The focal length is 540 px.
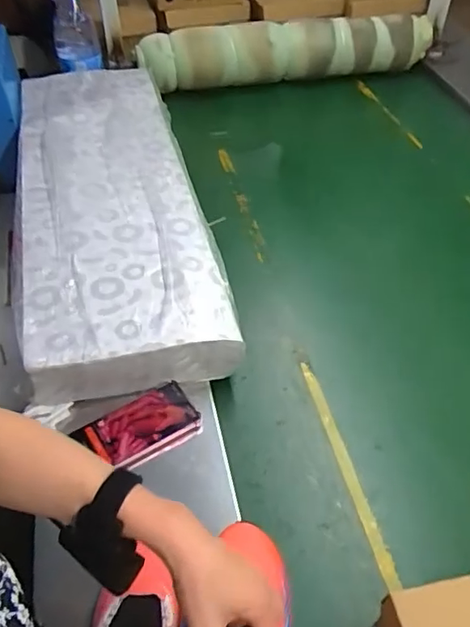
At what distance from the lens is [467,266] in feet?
3.314

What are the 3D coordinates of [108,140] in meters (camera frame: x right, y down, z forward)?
(-0.241, -0.330, 1.038)

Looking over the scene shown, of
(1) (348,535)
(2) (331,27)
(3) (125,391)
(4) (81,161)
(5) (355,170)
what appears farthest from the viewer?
(2) (331,27)

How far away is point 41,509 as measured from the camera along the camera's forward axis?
409mm

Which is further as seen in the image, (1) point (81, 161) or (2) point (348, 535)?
(1) point (81, 161)

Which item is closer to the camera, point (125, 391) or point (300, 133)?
point (125, 391)

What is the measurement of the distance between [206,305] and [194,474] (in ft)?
0.756

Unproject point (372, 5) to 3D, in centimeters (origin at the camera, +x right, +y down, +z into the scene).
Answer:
(38.0, -85.2, 151.3)

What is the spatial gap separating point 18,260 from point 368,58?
1137 mm

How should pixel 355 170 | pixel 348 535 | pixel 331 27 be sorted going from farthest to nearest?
1. pixel 331 27
2. pixel 355 170
3. pixel 348 535

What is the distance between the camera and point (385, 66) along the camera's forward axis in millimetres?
1491

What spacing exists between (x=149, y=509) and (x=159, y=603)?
149 millimetres

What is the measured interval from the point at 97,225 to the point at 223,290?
0.817 feet

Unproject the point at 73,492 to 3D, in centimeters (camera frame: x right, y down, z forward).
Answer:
(-12.2, 13.5, 40.3)

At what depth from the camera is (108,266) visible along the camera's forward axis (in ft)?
2.641

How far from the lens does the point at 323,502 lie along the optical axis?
67.6cm

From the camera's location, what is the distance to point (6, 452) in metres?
0.398

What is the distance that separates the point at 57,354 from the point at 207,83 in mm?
1066

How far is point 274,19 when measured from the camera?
56.71 inches

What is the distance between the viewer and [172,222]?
88.0 cm

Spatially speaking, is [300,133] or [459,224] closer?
[459,224]

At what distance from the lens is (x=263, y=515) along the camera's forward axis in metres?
0.663

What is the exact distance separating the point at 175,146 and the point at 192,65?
0.529 meters
